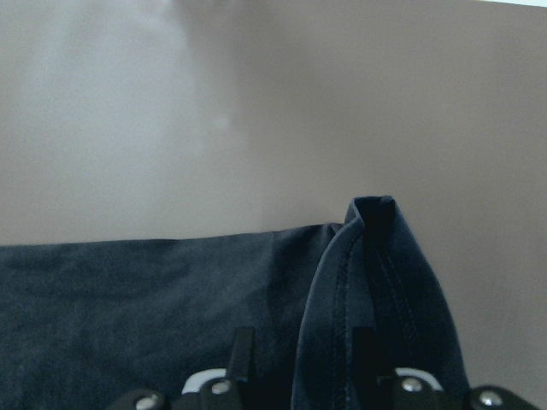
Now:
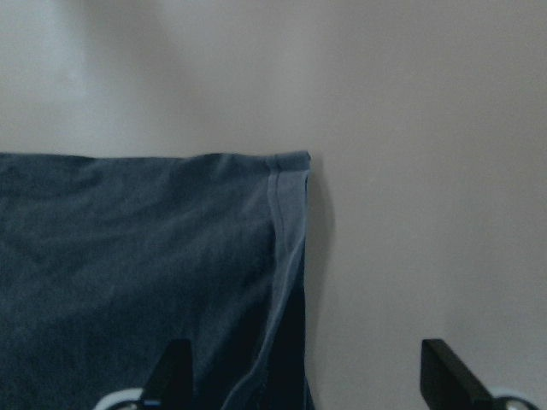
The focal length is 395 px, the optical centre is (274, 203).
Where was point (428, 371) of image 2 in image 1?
on the gripper
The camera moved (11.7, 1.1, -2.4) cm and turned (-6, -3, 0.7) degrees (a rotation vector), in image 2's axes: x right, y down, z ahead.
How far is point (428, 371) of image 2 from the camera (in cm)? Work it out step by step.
In image 1: it moves with the camera, so can't triangulate
Depth ≈ 13.3 cm
